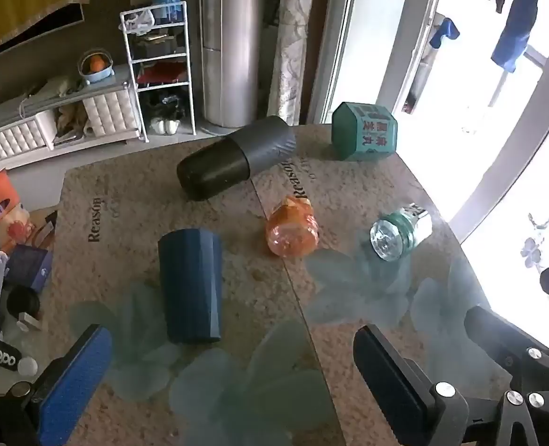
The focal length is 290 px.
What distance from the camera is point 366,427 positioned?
257 millimetres

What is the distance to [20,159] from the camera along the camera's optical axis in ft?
4.293

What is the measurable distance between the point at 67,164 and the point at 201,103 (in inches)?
36.46

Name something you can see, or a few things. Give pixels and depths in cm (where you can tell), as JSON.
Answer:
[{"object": "orange jar", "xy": [291, 228], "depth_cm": 33.6}, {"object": "green-labelled clear bottle", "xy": [399, 233]}, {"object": "dark blue faceted cup", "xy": [190, 286], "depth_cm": 27.4}, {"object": "green box", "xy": [364, 132], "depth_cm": 44.4}]

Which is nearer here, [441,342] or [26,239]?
[441,342]

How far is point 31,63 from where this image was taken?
1.158 m

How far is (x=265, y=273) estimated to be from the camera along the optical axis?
1.179ft

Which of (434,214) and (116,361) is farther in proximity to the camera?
(434,214)

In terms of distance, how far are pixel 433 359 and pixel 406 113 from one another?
6.179 feet

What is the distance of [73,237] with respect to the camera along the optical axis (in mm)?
350

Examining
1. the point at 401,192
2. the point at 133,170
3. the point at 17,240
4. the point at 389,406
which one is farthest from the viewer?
the point at 17,240

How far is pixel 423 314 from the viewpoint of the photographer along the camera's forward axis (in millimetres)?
352

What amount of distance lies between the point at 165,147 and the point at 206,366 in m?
0.374

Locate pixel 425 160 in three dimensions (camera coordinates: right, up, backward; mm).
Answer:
(1012, 425, -1715)

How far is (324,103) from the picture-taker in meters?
1.540

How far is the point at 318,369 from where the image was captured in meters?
0.295

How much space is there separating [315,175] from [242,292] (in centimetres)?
23.7

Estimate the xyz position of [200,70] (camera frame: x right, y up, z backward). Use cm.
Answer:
(-39.6, 88.4, -146.5)
